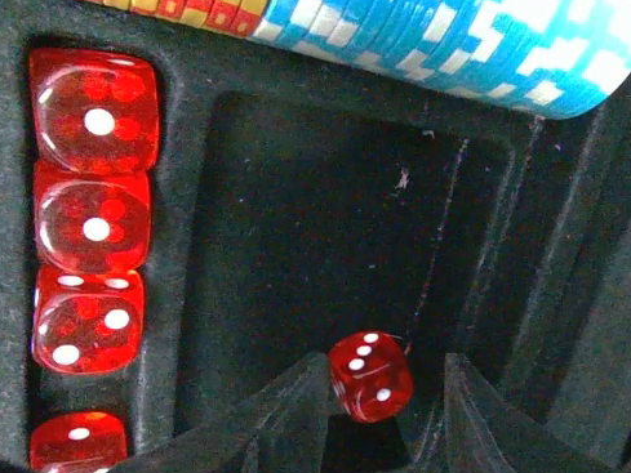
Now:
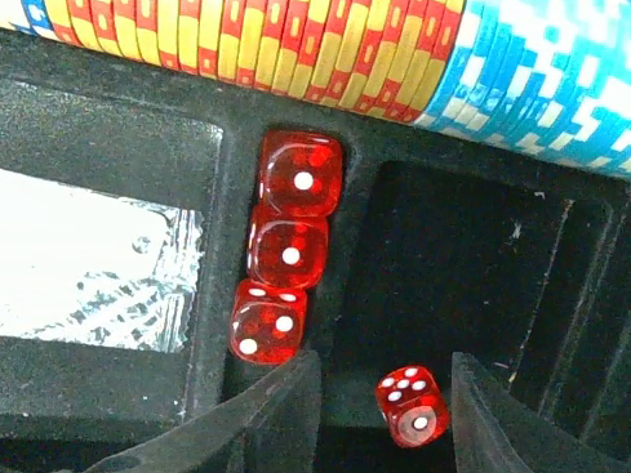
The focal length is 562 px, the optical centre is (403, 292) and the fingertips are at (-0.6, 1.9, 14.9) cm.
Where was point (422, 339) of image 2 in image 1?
[299, 318]
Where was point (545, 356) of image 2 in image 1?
[442, 326]
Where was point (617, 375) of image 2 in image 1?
[525, 344]
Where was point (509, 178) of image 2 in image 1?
[389, 113]
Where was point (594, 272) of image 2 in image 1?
[495, 226]
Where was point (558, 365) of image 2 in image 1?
[458, 336]
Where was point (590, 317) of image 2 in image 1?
[493, 279]
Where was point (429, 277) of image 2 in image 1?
[298, 242]
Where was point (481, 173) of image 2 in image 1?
[354, 107]
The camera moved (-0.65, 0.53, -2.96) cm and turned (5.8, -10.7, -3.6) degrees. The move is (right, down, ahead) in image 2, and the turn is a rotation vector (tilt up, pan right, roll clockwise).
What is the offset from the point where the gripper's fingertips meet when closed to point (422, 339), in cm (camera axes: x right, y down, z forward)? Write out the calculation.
Match in image 1: (299, 318)
Lens distortion: small
With the camera's turn undone = (299, 318) rotated by (-5.8, 10.7, 3.6) degrees = (401, 371)
Shift in y = 371 - 339 = 32 px
Pixels from centre = 371 - 292 = 79 px
Depth = (focal length × move down - pixels from centre × move ahead) / shift = (562 × 0.53 - 79 × (-2.96)) / 32 = (297.86 - (-233.84)) / 32 = 531.7 / 32 = 16.6 cm
Right of the camera = (x - centre x) × depth / focal length = (422 - 403) × 16.6 / 562 = 0.6 cm
Down from the camera = (y - centre y) × depth / focal length = (339 - 292) × 16.6 / 562 = 1.4 cm
Offset = (right, down, depth) - fingertips = (0.6, 1.4, 16.6) - (-0.6, 1.9, 14.9) = (1.2, -0.5, 1.7) cm
If I closed now, would that point be between the fingertips? maybe
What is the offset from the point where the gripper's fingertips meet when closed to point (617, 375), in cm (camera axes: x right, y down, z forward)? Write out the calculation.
Match in image 1: (525, 344)
Lens distortion: small
With the camera's turn undone = (525, 344) rotated by (-5.8, 10.7, 3.6) degrees = (638, 419)
Shift in y = 419 - 375 = 44 px
Pixels from centre = 419 - 292 = 127 px
Depth = (focal length × move down - pixels from centre × move ahead) / shift = (562 × 0.53 - 127 × (-2.96)) / 44 = (297.86 - (-375.92)) / 44 = 673.78 / 44 = 15.3 cm
Right of the camera = (x - centre x) × depth / focal length = (617 - 403) × 15.3 / 562 = 5.8 cm
Down from the camera = (y - centre y) × depth / focal length = (375 - 292) × 15.3 / 562 = 2.3 cm
Offset = (right, down, depth) - fingertips = (5.8, 2.3, 15.3) - (-0.6, 1.9, 14.9) = (6.4, 0.4, 0.4) cm
If I closed now, would that point be between the fingertips? no
